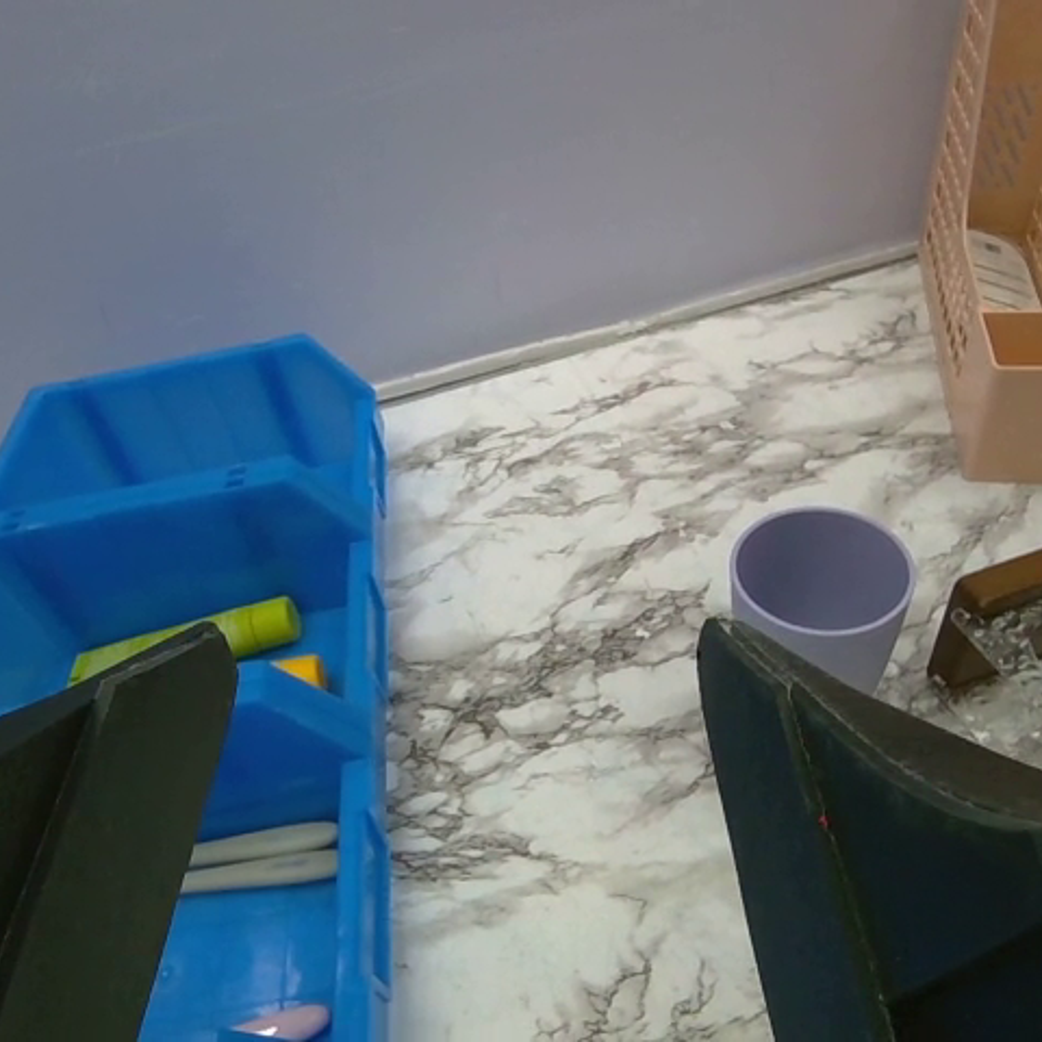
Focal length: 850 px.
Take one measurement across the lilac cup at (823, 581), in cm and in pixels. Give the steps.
Actual size: about 8.1 cm
Opposite edges: (740, 534), (902, 626)
Size in the image = sqrt((902 - 740)^2 + (626 - 534)^2) = 186 px
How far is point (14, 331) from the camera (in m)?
0.64
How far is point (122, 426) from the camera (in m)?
0.62
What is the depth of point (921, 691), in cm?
44.5
